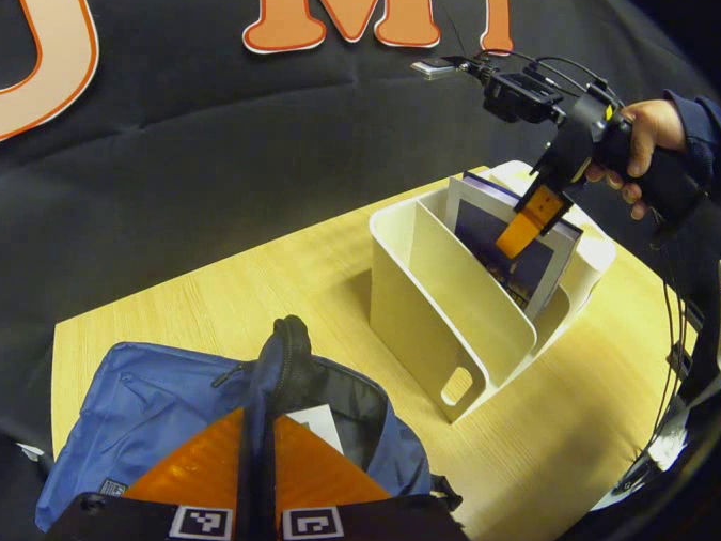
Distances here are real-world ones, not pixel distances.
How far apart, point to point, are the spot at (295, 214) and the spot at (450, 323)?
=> About 0.39 m, straight-line.
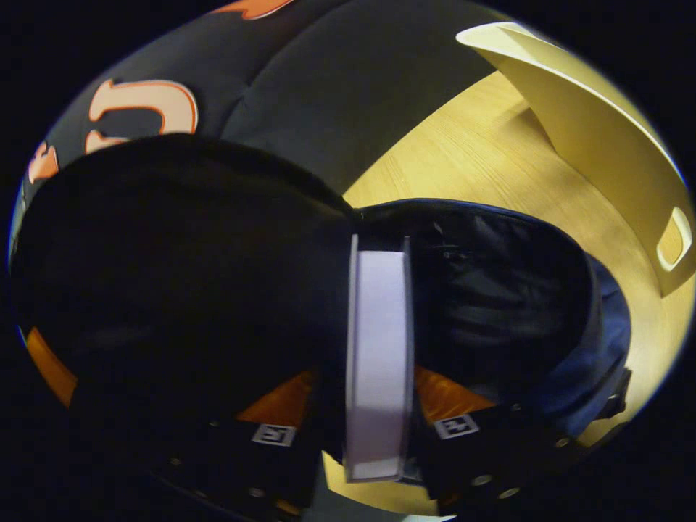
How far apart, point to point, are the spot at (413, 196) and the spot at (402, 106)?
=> About 0.21 m, straight-line.
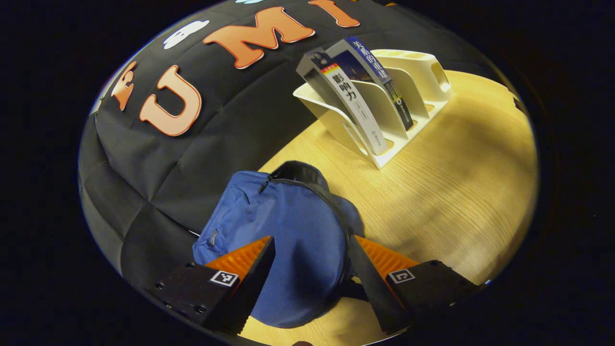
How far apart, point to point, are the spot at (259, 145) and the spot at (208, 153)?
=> About 0.24 m, straight-line.
